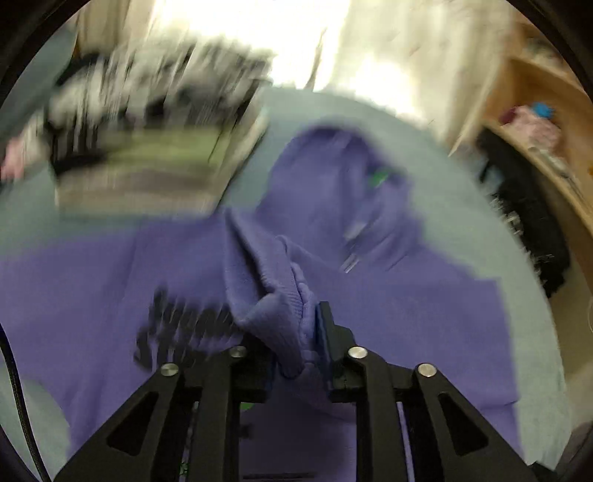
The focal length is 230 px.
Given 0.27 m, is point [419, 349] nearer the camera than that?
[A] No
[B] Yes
B
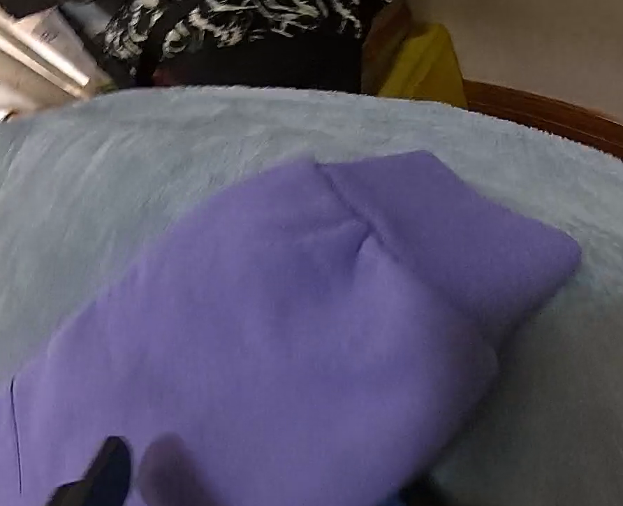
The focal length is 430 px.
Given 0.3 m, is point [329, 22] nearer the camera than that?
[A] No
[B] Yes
A
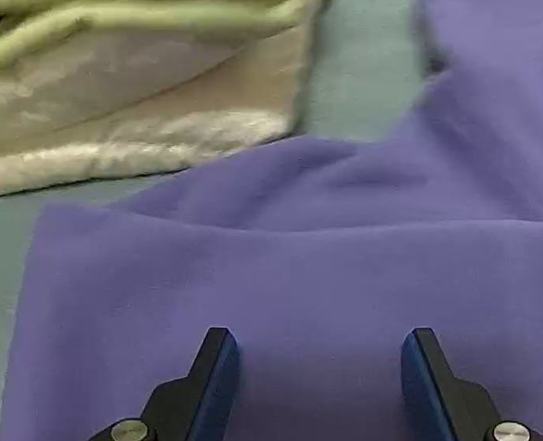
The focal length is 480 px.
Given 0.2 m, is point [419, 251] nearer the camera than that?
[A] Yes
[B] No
A
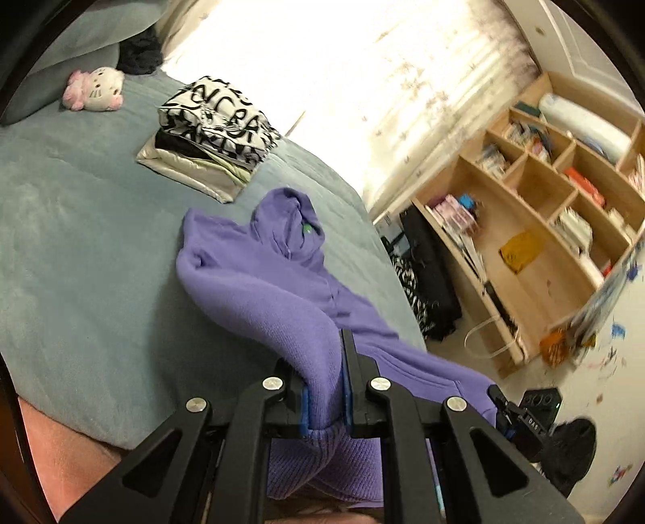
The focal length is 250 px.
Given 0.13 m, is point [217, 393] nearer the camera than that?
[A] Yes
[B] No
B
